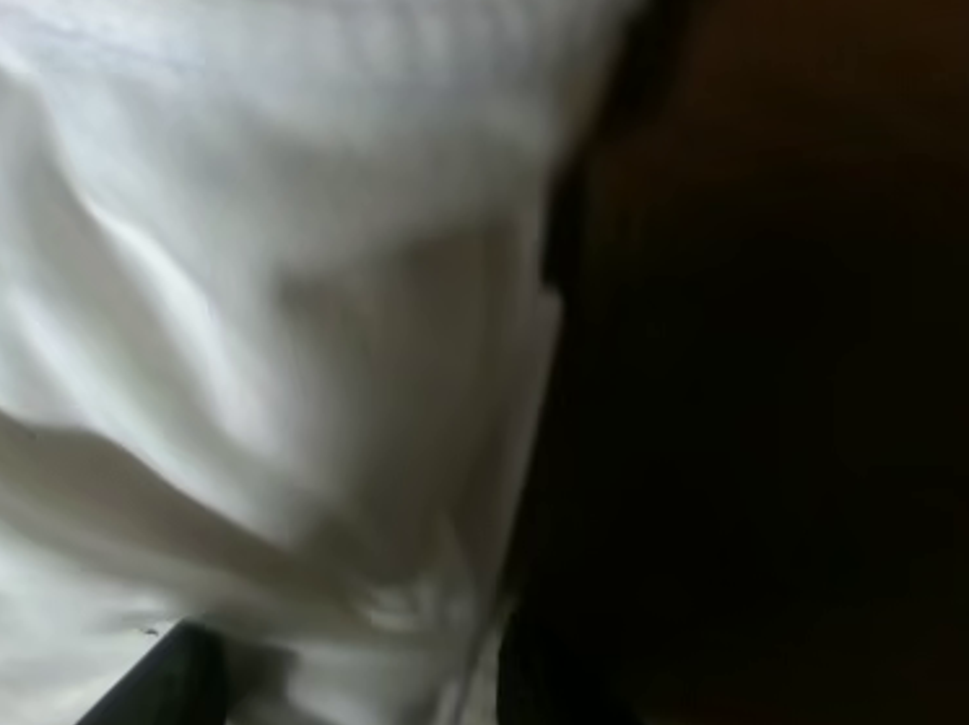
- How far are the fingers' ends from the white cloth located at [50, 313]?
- 54 mm
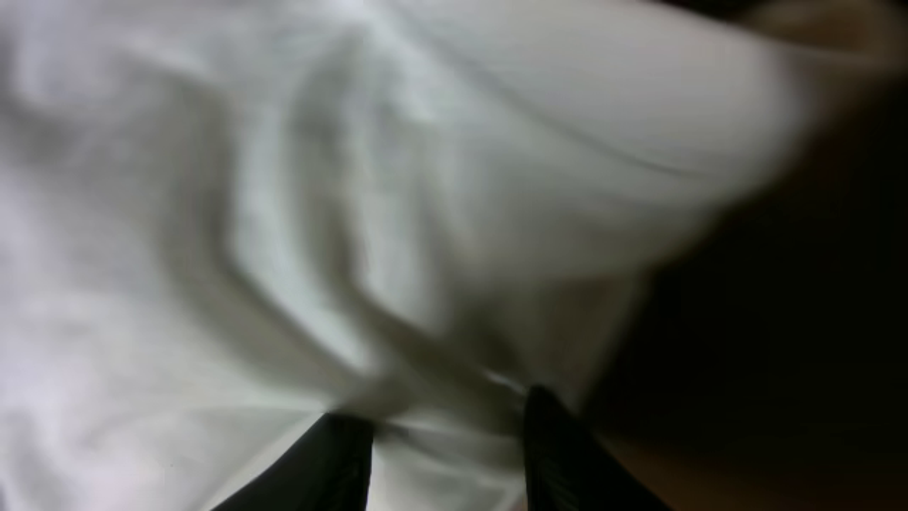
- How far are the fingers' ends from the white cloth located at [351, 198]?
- 50 mm
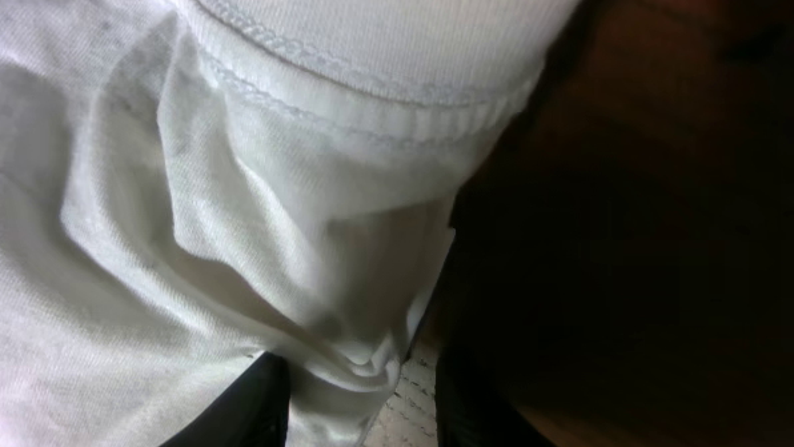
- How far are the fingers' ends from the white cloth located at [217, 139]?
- 62 mm
